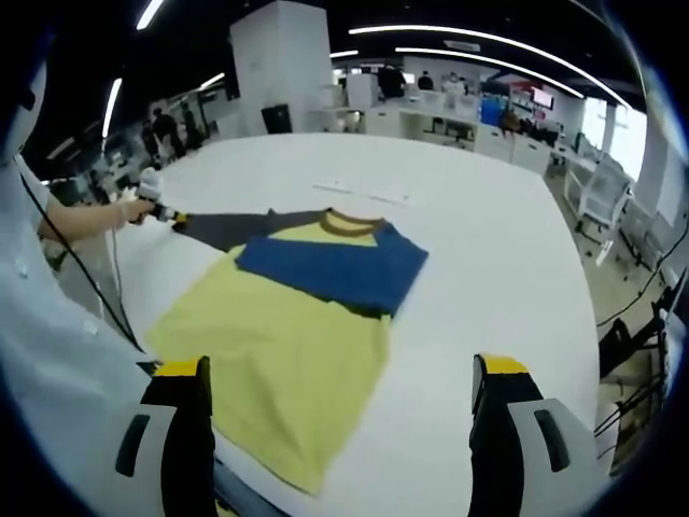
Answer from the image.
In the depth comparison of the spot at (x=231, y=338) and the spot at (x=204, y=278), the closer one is the spot at (x=231, y=338).
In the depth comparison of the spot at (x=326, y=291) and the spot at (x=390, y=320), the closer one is the spot at (x=390, y=320).
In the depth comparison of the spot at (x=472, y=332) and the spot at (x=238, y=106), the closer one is the spot at (x=472, y=332).
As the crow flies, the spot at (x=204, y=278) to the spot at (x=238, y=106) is 140.0 inches.
